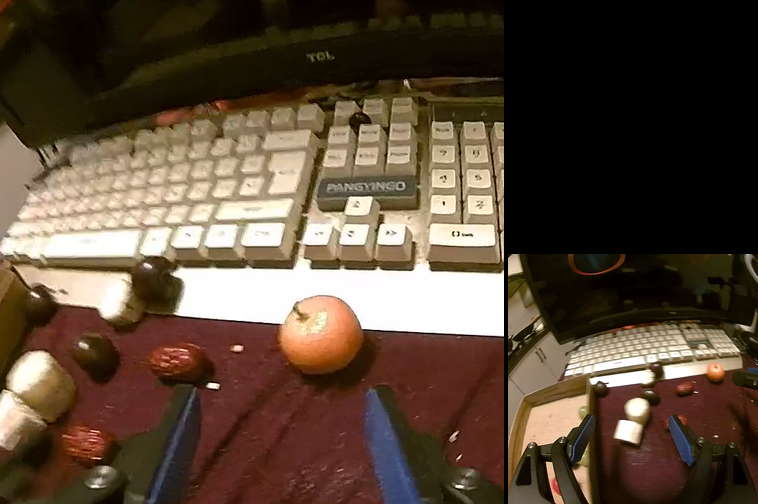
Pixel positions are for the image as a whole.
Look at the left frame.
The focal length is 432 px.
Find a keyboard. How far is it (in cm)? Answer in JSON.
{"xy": [285, 192], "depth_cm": 24.1}
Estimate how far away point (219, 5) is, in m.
0.24
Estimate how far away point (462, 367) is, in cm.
17.1
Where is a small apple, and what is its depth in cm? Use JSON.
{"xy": [321, 334], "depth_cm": 17.4}
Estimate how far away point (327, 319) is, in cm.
17.5
